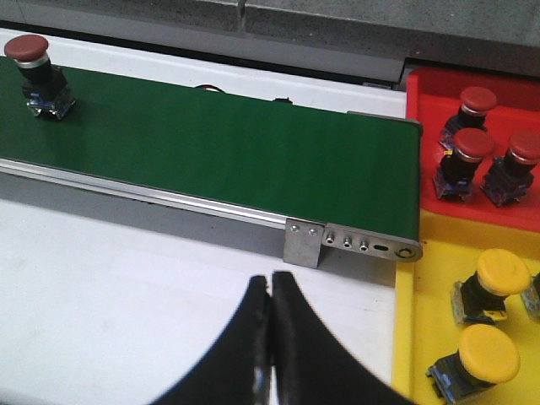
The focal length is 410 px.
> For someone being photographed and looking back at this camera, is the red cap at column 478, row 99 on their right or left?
left
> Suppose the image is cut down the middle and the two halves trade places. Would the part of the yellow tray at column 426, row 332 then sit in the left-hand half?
yes
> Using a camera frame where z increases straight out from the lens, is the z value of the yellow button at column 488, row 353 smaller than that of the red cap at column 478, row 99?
yes
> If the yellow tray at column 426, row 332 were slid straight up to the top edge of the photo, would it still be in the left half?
no
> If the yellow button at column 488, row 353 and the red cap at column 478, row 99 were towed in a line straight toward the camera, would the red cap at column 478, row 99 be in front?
no
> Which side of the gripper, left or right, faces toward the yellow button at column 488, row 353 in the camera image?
right
